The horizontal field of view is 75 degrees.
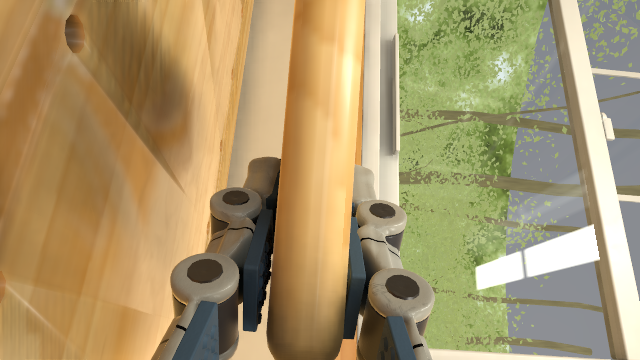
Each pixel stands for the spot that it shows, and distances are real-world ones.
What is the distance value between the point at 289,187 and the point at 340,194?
1.2cm

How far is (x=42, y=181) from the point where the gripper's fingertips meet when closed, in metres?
0.105

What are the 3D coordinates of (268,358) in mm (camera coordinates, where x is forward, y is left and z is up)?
(544, 67, -233)

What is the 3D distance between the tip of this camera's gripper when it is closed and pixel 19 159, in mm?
103

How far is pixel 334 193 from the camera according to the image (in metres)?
0.094

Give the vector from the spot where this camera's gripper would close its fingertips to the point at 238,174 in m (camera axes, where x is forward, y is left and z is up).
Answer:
(0.491, 0.119, 0.020)

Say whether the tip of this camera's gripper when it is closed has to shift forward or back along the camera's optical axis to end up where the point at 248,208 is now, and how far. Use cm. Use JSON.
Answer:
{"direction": "back", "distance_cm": 2.2}

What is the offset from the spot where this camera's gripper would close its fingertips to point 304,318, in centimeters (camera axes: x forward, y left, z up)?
(-5.0, -0.1, -1.8)

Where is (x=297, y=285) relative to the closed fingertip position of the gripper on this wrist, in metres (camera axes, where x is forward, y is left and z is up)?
(-0.049, 0.001, -0.012)

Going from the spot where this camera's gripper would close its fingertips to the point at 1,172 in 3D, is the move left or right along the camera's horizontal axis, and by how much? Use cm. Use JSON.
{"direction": "left", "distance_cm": 10.1}

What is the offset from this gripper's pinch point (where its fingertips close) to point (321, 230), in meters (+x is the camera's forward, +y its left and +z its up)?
(-0.047, -0.004, 0.000)

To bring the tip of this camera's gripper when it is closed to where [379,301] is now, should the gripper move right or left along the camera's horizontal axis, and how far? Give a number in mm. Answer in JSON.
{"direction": "right", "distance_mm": 17}

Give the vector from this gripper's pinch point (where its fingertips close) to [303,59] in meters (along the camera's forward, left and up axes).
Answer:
(-0.042, 0.000, 0.040)

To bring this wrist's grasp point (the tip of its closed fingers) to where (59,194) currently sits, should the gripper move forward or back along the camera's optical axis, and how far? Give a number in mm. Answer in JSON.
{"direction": "forward", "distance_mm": 33}

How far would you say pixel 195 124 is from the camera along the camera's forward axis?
38.5cm

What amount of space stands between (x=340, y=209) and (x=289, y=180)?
0.044 feet

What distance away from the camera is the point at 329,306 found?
0.300ft

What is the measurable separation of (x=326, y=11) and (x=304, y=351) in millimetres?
77

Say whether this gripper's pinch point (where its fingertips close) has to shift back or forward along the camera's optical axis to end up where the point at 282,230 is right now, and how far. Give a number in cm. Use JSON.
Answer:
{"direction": "back", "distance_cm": 4.5}

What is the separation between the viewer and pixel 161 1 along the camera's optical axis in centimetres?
27.1
